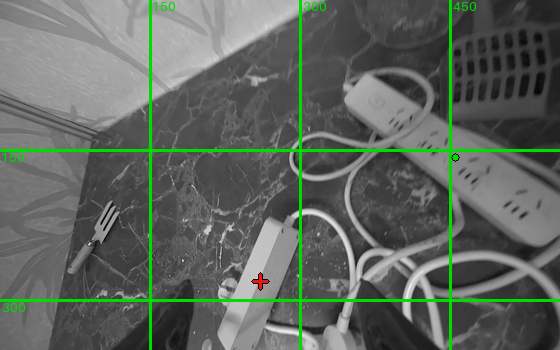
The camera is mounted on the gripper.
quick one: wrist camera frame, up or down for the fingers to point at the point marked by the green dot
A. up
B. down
A.
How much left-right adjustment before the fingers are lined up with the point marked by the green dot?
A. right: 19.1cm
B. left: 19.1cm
A.
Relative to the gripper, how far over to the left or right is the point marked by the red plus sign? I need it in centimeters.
Left: 1.8cm
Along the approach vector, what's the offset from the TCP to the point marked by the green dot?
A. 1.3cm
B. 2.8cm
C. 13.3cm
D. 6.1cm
C.
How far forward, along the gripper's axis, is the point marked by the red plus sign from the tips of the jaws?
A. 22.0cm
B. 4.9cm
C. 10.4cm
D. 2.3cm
C.
